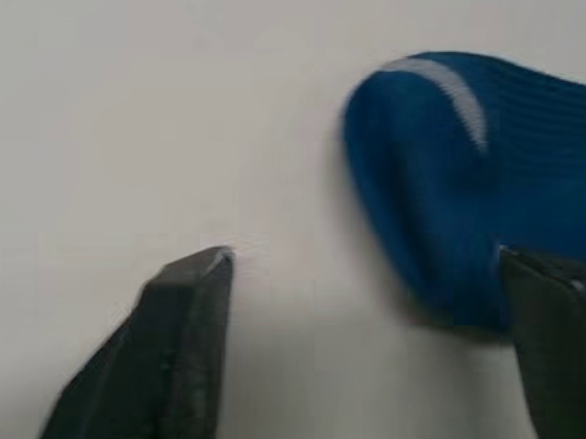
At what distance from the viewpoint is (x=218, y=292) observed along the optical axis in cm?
8.1

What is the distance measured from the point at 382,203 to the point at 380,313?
0.021 m

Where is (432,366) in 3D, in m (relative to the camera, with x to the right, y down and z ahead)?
(0.026, 0.027, 0.104)

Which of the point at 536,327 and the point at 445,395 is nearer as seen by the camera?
the point at 536,327

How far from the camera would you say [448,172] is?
0.105 meters

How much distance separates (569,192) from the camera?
0.383 ft

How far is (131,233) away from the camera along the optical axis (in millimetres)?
109

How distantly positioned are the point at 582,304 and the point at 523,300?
0.015 m

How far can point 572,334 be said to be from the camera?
0.069 m

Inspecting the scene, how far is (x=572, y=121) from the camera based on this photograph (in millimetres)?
129

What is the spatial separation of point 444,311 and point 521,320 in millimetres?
20

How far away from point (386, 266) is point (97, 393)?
65 millimetres

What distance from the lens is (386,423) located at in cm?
9.7

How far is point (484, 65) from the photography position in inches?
4.81

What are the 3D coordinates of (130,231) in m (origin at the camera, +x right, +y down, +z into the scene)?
(-0.031, 0.002, 0.110)

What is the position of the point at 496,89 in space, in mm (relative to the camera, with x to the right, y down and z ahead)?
(43, -27, 118)

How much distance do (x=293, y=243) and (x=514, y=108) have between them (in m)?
0.055

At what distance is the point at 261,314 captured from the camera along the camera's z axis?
0.343ft

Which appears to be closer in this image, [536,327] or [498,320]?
[536,327]
